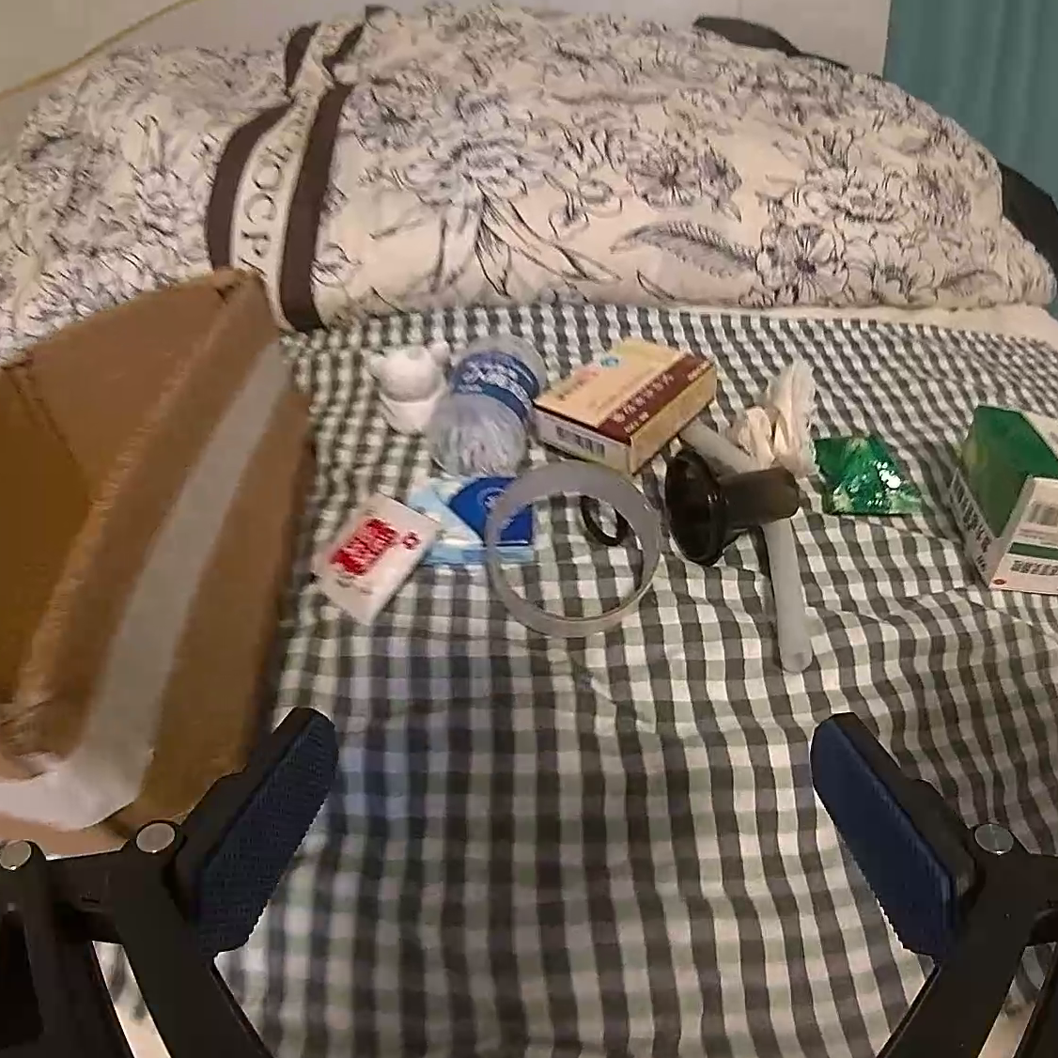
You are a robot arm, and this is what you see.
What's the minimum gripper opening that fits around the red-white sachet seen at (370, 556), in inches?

Just about 2.5 inches.

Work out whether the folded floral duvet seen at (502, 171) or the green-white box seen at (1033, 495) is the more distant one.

My answer is the folded floral duvet.

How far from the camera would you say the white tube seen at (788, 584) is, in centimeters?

27.2 centimeters or so.

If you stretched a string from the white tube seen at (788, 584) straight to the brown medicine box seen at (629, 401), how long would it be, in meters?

Best guess: 0.139 meters.

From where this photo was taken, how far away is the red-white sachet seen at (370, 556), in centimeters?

Depth: 27.9 centimeters.

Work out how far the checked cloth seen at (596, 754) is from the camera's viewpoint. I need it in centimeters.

Looks like 22.9 centimeters.

